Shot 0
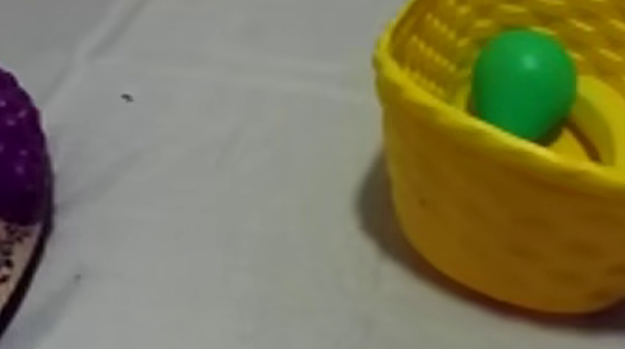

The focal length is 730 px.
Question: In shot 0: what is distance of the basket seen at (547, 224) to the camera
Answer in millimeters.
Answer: approximately 285 millimetres

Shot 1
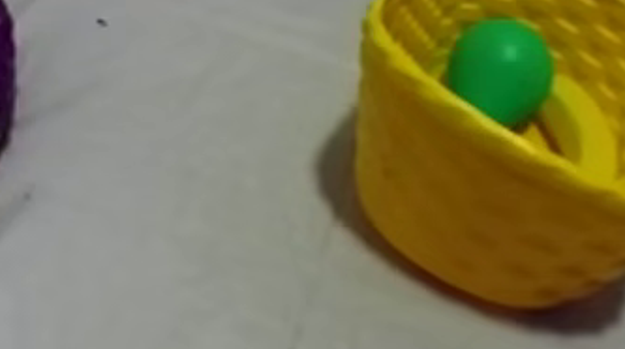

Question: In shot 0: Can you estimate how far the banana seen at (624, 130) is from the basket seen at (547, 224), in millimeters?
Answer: approximately 155 millimetres

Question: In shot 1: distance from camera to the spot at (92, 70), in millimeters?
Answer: approximately 400 millimetres

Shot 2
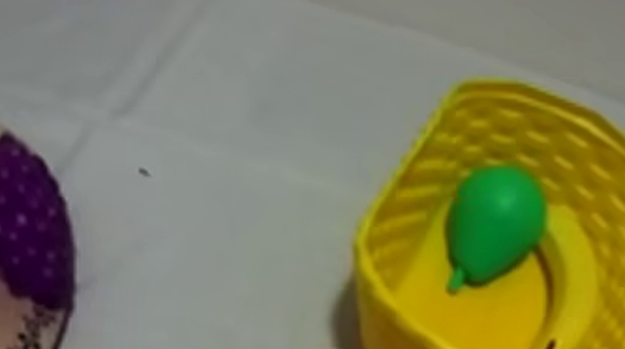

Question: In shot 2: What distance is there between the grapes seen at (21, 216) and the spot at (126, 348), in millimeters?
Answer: approximately 98 millimetres

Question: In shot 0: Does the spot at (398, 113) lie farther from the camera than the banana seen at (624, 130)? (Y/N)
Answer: N

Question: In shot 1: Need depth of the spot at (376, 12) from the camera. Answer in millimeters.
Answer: approximately 301 millimetres

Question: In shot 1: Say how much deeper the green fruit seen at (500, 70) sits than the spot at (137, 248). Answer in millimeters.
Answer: approximately 84 millimetres

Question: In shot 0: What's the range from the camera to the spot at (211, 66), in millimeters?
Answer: approximately 479 millimetres

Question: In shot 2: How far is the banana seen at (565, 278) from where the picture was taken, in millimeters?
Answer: approximately 456 millimetres

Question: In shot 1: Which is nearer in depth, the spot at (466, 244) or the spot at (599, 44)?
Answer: the spot at (466, 244)

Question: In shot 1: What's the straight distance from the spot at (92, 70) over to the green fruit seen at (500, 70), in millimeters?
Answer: approximately 232 millimetres

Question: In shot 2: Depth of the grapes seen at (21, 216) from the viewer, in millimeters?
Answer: approximately 401 millimetres

